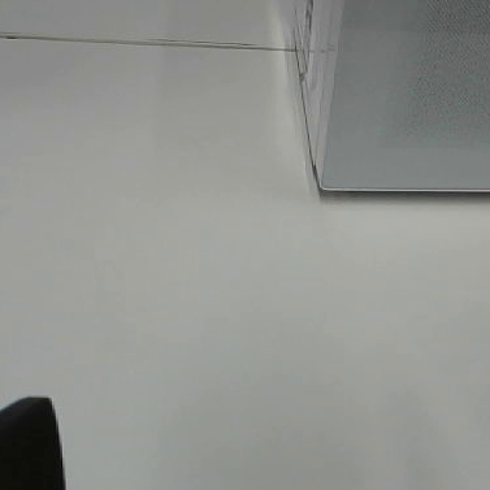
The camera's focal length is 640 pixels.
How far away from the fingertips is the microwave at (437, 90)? 380 millimetres.
